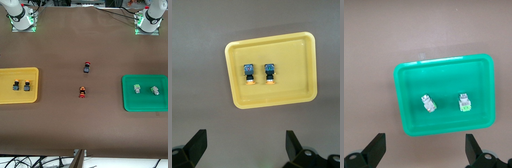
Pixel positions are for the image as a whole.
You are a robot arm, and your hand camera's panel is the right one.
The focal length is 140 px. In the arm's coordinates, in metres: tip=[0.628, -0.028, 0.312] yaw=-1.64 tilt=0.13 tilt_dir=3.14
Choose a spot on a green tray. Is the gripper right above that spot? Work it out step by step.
Green tray: at (444, 75)
Spot straight below the gripper: (430, 83)
Gap right in the image ≈ 0.047 m
Gap up in the image ≈ 0.027 m
Image right, in the arm's axes = (cos(yaw), sin(yaw)) = (cos(-1.64), sin(-1.64)) = (-0.069, -0.998)
Image up, in the arm's axes = (-sin(yaw), cos(yaw)) = (0.998, -0.069)
Move = gap right × image right + gap up × image up = 0.047 × (-0.069, -0.998) + 0.027 × (0.998, -0.069) = (0.024, -0.049) m
Goal = tip + move = (0.628, -0.028) + (0.024, -0.049) = (0.652, -0.077) m
Length of the move = √(0.024² + (-0.049)²) = 0.055 m
Lined up (within 0.02 m)? 0.055 ≥ 0.02, so no
